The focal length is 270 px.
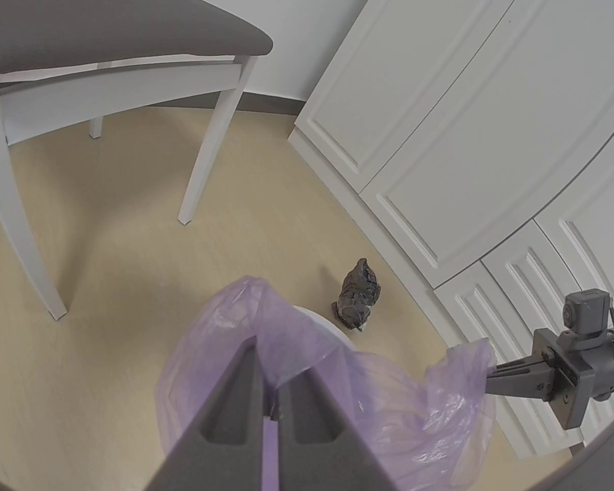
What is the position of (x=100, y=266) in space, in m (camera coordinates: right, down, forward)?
(-0.381, 0.052, 0.406)

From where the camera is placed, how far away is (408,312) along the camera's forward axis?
0.838 m

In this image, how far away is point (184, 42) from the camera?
0.167 meters

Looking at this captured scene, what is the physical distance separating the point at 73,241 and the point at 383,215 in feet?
2.798

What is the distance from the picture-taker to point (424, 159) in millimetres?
733

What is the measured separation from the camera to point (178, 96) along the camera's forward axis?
0.244 meters

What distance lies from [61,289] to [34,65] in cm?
42.2

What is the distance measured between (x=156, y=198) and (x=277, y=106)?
82.5cm

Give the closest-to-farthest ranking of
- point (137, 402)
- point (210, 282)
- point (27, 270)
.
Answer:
point (27, 270), point (137, 402), point (210, 282)

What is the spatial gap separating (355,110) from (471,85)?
374 millimetres

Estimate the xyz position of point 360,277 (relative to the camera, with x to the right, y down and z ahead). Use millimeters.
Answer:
(111, 67, 563)

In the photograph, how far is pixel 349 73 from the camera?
0.786m

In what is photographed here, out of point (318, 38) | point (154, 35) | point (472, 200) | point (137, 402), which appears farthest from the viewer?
point (318, 38)

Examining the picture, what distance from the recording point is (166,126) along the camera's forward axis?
0.711 m

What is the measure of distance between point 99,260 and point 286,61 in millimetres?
1005

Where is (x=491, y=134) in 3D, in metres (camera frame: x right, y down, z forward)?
(0.499, -0.268, 0.595)

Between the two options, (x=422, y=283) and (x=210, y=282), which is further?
(x=422, y=283)

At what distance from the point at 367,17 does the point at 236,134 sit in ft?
2.043

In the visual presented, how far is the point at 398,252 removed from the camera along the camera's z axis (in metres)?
0.884

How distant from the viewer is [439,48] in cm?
58.8

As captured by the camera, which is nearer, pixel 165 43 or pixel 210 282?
pixel 165 43

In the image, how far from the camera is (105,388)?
0.319 meters
